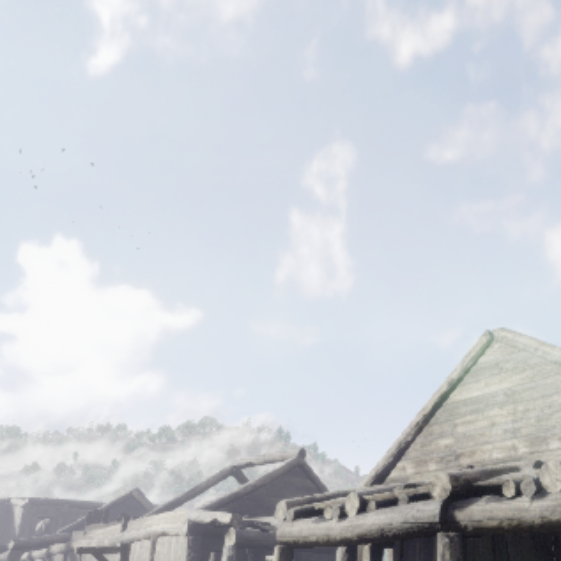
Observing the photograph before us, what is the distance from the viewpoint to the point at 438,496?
8.73m

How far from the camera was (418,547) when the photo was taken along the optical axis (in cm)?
1132

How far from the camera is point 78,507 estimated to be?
1340 inches

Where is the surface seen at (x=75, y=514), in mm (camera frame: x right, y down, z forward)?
(-12184, 14466, 33780)

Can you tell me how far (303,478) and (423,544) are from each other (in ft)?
36.7

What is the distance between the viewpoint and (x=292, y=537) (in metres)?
11.3

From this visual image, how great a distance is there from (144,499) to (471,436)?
24367 millimetres

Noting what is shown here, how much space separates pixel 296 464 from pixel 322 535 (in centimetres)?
1129

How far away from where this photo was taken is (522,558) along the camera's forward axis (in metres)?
9.05

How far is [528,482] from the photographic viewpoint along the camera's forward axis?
7737 mm

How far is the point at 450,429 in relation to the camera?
478 inches

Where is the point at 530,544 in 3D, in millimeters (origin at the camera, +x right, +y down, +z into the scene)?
(4399, 4719, 9149)

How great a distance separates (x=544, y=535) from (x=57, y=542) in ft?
70.2

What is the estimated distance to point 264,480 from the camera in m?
20.5

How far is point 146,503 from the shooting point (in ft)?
101

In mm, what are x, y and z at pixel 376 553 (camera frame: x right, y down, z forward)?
(2238, 6424, 12305)
